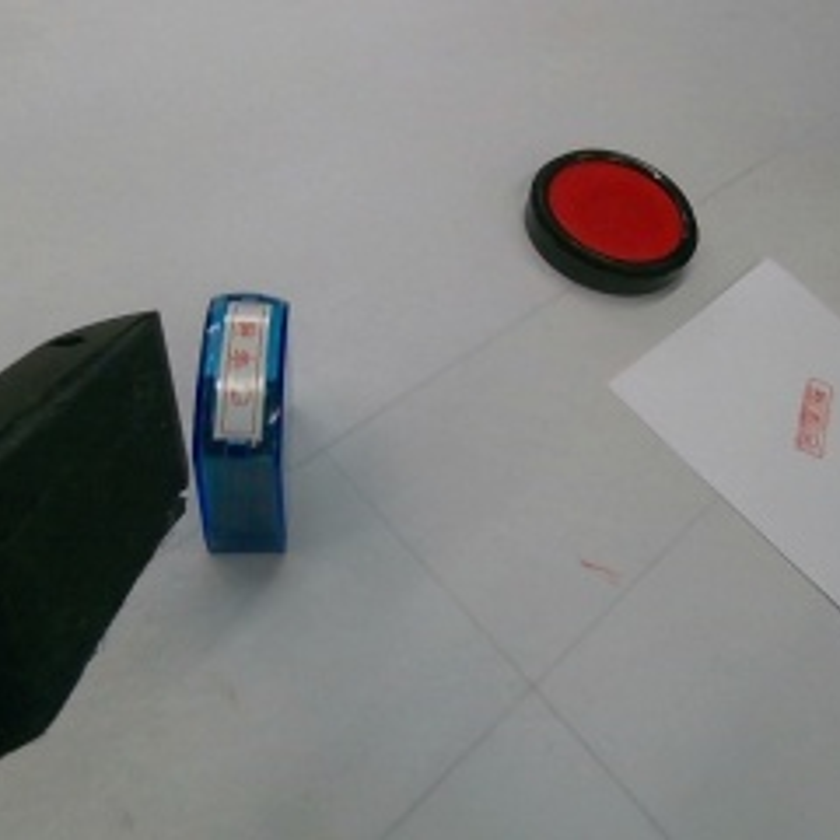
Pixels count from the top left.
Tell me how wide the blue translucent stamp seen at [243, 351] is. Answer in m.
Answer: 0.019 m
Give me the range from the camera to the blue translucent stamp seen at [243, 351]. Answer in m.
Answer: 0.179 m
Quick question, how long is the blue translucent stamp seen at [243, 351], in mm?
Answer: 68 mm
